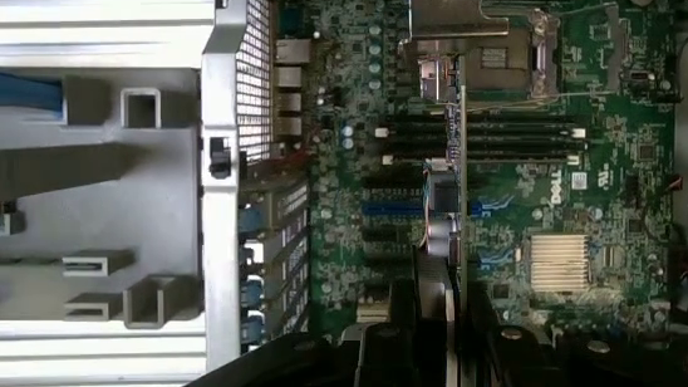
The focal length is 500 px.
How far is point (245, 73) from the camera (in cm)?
25.5
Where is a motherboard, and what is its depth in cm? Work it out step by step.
Position in the image: (570, 98)
Edges: (281, 138), (673, 138)
Span in the image = 673 − 281 = 392 px
True span ≈ 29.9 cm
Depth = focal length × true span / span in the image = 500 × 29.9 / 392 = 38.1 cm
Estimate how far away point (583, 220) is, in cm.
38.2
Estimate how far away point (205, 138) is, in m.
0.23
